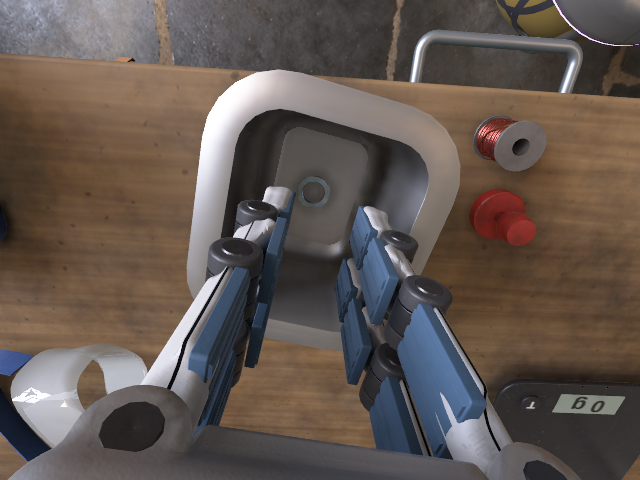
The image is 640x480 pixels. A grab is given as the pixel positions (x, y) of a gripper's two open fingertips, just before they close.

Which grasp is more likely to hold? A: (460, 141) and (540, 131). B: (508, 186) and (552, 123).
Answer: A

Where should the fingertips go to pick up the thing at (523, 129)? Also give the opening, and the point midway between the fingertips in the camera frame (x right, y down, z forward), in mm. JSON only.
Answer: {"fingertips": [[479, 176], [521, 98]], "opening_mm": 51, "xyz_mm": [116, -65, 220]}

